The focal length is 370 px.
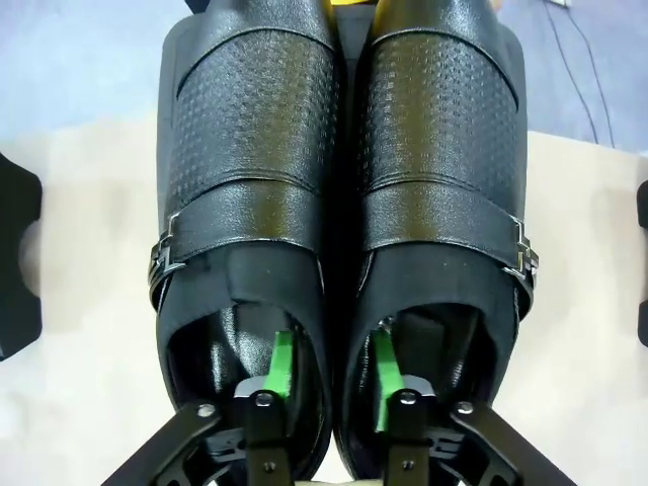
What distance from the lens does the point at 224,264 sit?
0.317 feet

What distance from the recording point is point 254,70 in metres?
0.109

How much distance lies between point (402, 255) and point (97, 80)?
65.37 inches

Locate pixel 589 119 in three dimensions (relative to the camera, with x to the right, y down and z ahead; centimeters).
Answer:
(98.5, -48.5, 105.3)

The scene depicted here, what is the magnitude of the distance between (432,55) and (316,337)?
0.098 meters

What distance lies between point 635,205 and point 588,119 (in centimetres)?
112.1

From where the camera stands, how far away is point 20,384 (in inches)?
11.41

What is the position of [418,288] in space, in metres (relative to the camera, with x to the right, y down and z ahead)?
(0.025, 0.010, 0.096)

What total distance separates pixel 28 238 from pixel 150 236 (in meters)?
0.161

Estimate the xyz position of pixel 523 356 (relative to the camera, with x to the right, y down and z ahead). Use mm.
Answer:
(168, 90, 270)

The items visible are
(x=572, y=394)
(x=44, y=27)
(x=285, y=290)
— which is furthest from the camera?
(x=44, y=27)

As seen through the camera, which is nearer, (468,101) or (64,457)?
(468,101)

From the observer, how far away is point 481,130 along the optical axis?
0.107 meters

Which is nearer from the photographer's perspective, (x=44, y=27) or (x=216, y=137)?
(x=216, y=137)

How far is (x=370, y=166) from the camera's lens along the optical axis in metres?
0.115

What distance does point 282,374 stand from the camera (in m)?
0.100

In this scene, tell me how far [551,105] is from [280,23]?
1328 millimetres

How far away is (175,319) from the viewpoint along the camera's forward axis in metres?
0.100

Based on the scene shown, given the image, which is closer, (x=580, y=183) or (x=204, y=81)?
(x=204, y=81)

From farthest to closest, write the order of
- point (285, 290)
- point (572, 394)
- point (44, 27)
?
1. point (44, 27)
2. point (572, 394)
3. point (285, 290)

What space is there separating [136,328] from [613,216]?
449 mm

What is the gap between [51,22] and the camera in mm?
1282

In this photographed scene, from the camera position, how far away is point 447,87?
107mm
